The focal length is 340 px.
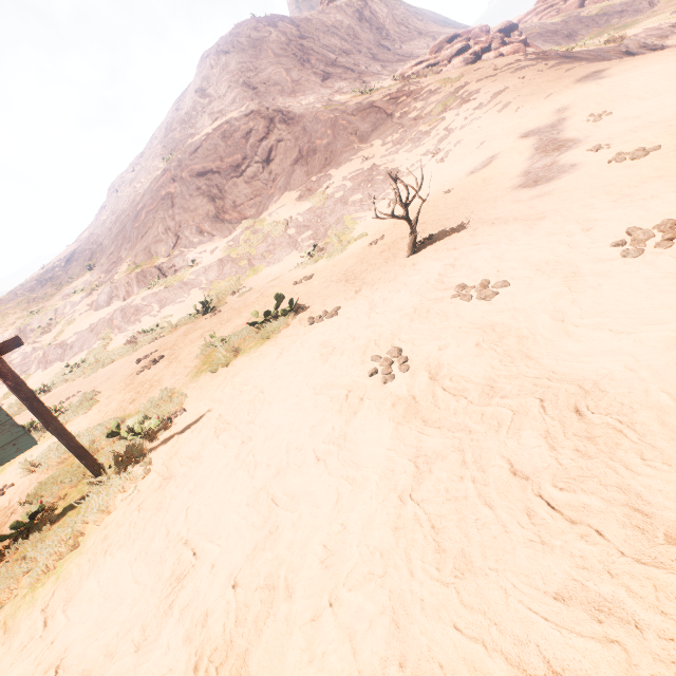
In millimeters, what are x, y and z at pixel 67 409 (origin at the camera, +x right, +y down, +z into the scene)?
(-7584, 1996, 9461)

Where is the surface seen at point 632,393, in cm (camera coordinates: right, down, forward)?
(205, 39, 236)

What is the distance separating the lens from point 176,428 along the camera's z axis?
5262mm

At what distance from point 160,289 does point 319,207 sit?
9.94 meters

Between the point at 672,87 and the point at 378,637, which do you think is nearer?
the point at 378,637

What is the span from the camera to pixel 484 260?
5805 mm

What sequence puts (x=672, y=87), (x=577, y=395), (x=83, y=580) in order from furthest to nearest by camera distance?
(x=672, y=87), (x=83, y=580), (x=577, y=395)

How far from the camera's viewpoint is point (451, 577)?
6.06 feet

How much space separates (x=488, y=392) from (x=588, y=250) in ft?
9.70

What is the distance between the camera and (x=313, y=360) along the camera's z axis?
520cm

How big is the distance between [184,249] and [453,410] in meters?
23.0

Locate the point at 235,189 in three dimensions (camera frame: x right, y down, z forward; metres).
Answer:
(-7.40, -10.66, 24.28)

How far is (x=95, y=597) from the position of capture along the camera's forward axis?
2.86m

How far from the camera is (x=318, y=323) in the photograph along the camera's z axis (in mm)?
6676

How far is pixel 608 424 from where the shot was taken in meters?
2.22

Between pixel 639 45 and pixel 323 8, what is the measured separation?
50.1m

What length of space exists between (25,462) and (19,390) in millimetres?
3147

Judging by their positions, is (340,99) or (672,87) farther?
(340,99)

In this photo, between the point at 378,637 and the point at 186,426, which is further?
the point at 186,426

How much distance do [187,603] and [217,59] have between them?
156 feet

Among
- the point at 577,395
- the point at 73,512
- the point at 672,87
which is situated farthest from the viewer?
the point at 672,87

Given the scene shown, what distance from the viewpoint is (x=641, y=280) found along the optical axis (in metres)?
3.42

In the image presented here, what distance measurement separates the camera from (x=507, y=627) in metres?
1.58
